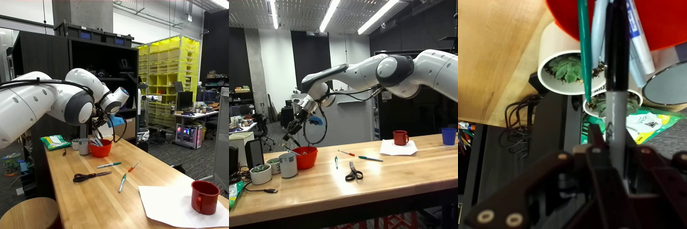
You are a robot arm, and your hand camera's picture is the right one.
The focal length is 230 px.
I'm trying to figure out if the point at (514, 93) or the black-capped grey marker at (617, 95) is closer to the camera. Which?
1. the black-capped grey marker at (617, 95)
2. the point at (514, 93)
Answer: 1.
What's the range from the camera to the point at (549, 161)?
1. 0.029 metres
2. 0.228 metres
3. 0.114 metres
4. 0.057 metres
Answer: 3.
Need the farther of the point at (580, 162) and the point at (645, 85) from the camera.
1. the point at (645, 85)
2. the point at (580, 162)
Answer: 1.
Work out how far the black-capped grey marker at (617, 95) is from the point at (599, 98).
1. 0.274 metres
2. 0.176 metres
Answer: 2.
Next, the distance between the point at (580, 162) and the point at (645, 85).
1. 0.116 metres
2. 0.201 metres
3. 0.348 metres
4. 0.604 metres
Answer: 1.
